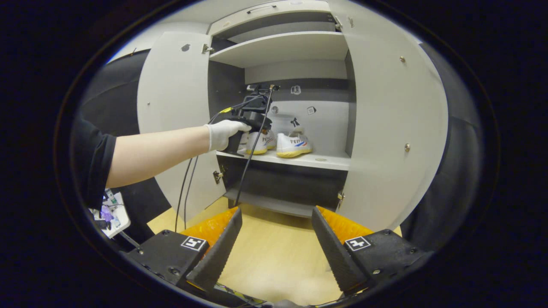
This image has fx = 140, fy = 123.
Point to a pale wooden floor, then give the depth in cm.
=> x=274, y=257, 35.0 centimeters
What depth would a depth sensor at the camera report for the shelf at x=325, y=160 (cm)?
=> I'd estimate 38.6 centimeters.
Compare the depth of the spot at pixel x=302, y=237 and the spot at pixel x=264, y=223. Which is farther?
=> The spot at pixel x=264, y=223 is the farther one.
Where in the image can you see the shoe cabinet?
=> x=222, y=90
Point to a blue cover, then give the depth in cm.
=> I don't see the blue cover anywhere in the frame.
